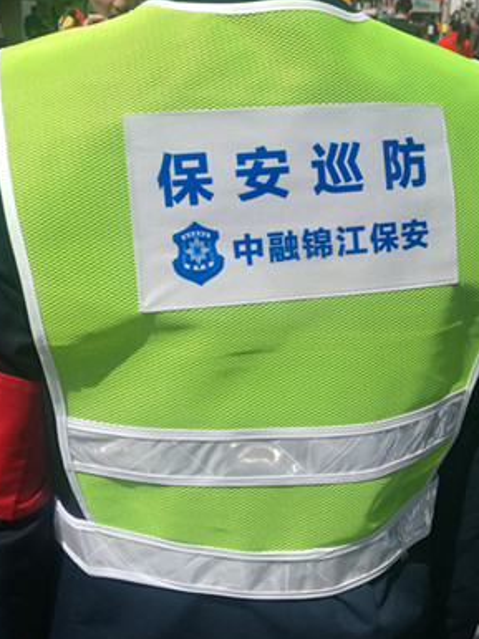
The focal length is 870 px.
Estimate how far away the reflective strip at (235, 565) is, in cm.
79.4
